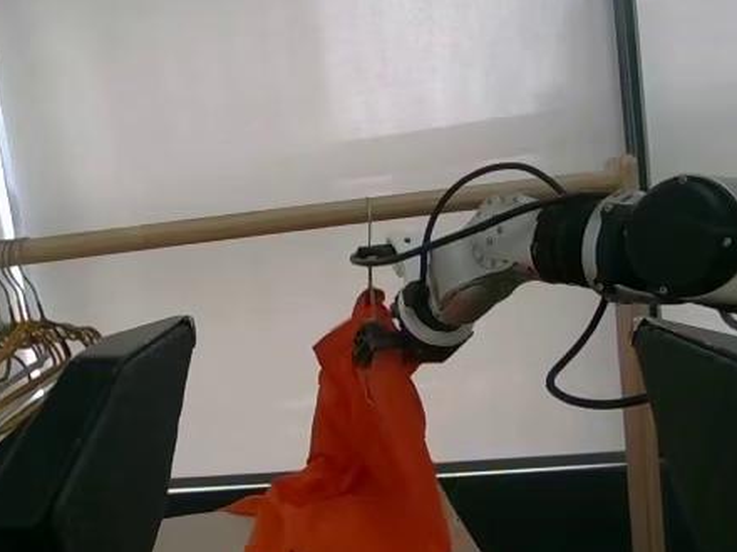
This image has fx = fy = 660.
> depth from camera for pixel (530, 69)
about 109.2 centimeters
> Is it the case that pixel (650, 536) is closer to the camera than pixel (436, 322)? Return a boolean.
false
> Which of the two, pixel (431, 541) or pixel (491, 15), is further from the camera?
pixel (491, 15)
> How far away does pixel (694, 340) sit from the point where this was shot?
about 9.1 centimeters
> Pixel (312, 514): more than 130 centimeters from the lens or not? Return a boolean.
false
